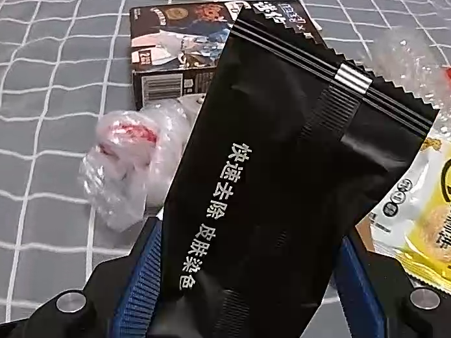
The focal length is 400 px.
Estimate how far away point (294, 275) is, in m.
0.111
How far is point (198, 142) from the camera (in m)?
0.109
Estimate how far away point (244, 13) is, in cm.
10.3
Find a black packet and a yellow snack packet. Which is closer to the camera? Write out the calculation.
Black packet: at (301, 140), depth ~ 10.3 cm
Yellow snack packet: at (431, 222), depth ~ 23.1 cm
Comparison: 10.3 < 23.1
Closer: black packet
